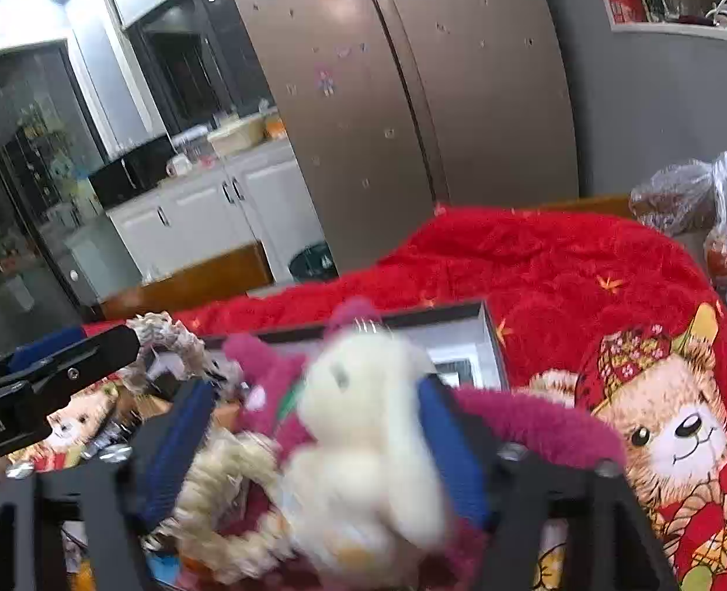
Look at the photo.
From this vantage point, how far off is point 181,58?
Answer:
1.583 meters from the camera.
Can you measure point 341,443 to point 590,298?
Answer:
Somewhere around 0.239 meters.
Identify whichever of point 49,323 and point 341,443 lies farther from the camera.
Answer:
Point 49,323, I'd say.
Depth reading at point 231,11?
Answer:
Somewhere near 1.400 meters.
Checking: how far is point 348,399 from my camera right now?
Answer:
Estimated at 0.127 meters.
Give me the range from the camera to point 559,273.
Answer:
The depth is 0.286 meters.
